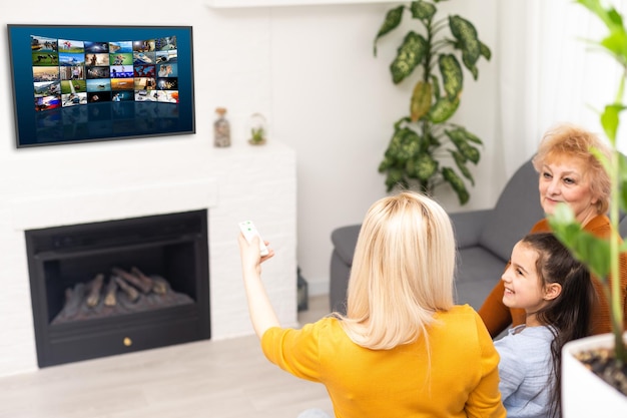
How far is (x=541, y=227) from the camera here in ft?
8.27

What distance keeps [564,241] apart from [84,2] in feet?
9.61

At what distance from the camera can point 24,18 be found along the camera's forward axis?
3.45m

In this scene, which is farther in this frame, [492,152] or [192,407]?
[492,152]

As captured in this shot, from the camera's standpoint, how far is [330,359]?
175cm

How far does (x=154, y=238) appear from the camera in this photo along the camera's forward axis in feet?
12.1

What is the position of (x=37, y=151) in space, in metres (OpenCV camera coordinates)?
(-1.16, -0.24, 3.52)

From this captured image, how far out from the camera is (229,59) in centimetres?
387

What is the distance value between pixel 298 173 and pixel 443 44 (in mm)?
986

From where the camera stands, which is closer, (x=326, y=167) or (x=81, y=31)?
(x=81, y=31)

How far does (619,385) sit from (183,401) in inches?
99.9

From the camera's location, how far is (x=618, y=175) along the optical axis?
3.54ft

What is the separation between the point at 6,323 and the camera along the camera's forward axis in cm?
352

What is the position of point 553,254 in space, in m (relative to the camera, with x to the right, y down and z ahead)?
(0.60, 0.11, 2.09)

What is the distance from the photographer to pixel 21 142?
139 inches

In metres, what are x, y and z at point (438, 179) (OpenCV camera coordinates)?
(0.67, -0.16, 4.47)

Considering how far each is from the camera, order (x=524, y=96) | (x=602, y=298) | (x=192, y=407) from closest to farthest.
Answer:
(x=602, y=298) < (x=192, y=407) < (x=524, y=96)

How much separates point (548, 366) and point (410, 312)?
1.73ft

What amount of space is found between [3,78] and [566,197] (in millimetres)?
2315

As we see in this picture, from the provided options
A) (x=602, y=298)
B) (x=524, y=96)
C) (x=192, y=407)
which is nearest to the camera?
(x=602, y=298)

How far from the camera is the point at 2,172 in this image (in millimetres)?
3375

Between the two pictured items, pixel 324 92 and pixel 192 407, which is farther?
pixel 324 92

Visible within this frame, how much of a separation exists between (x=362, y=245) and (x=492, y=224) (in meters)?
2.17
